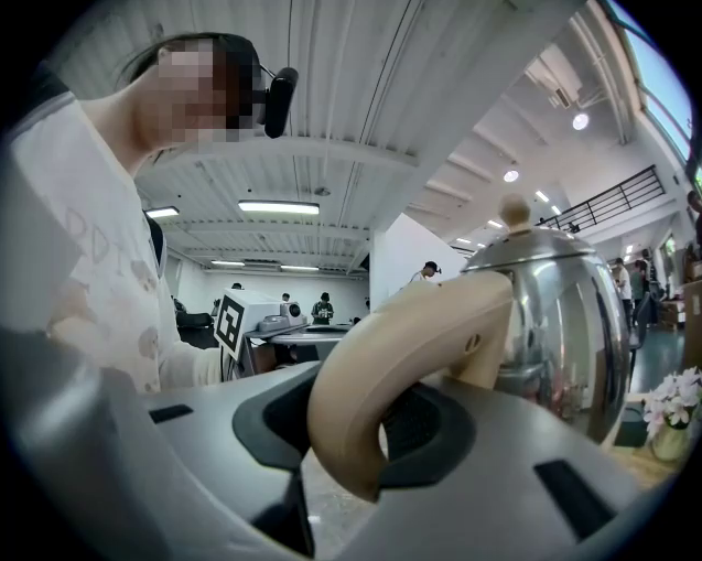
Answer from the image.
Query: Of the two, the spot at x=205, y=219 and the spot at x=312, y=183, which one is farther back?
Result: The spot at x=205, y=219.
Query: Less than 6 feet from the camera: is that where the spot at x=310, y=225 is? Answer yes or no.
Result: No.
Query: Camera-to-spot at x=357, y=151 range? Round it. Spell it out.
Result: Five feet.
Query: I'd like to know which is nearer the camera: the spot at x=316, y=155 or the spot at x=444, y=207.
Result: The spot at x=316, y=155.
Query: How much distance separates the camera from the spot at x=250, y=274? Round it. Spell it out.
Result: Sixteen feet.
